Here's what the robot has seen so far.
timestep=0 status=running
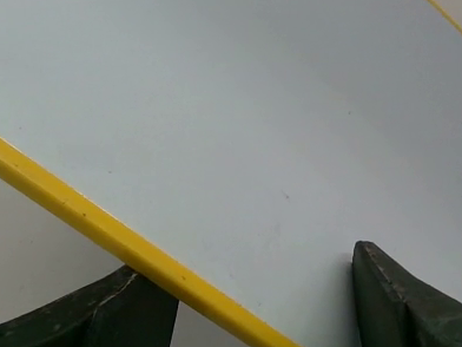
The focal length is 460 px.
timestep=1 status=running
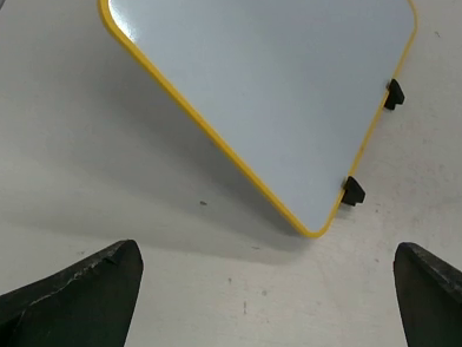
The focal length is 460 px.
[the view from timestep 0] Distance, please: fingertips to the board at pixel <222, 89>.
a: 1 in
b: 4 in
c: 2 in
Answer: c
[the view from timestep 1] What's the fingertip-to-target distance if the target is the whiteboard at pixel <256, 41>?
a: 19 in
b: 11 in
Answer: b
